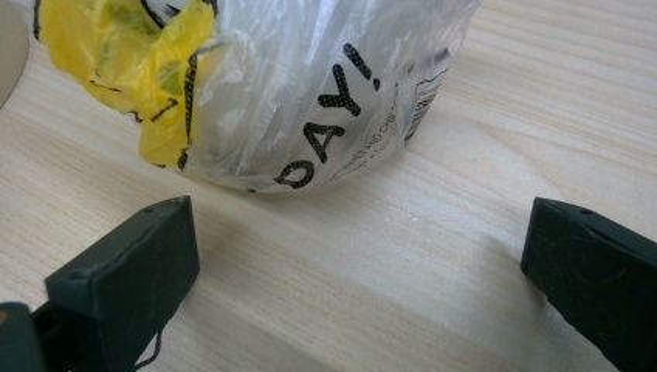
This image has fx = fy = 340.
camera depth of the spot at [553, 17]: 0.147 metres
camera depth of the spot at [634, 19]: 0.146 metres
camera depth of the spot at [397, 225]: 0.104 metres
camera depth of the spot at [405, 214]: 0.106 metres
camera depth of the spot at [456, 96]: 0.127 metres
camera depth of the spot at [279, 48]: 0.068 metres
